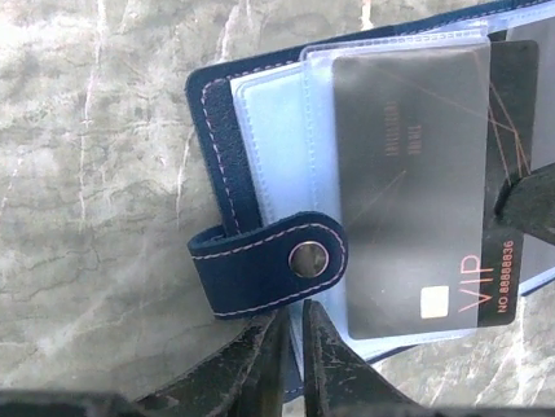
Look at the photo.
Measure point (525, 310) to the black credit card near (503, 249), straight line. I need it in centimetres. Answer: 6.3 cm
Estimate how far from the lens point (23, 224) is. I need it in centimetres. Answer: 12.3 cm
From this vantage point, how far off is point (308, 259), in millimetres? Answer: 123 mm
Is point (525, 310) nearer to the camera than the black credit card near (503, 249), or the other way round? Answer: the black credit card near (503, 249)
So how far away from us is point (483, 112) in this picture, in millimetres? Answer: 138 mm
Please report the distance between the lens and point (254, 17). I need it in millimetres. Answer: 130 mm
